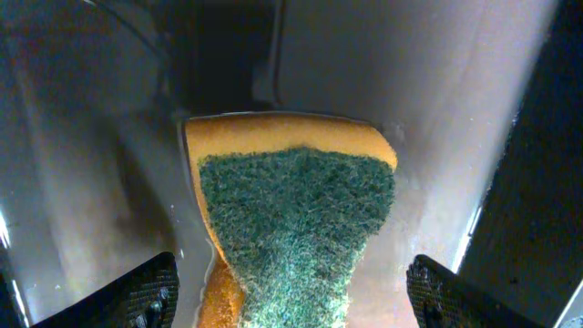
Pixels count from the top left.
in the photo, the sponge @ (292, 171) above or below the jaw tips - above
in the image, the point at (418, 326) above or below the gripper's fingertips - below
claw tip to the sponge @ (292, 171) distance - 1.5 inches
